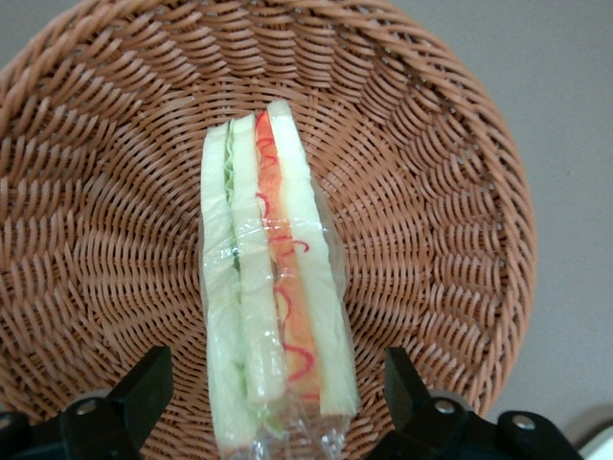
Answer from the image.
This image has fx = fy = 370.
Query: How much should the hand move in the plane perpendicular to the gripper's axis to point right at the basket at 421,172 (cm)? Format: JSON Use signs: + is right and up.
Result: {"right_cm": 7.7, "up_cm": 7.9}
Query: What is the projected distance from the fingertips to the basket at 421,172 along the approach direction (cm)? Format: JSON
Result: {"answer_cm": 6.2}
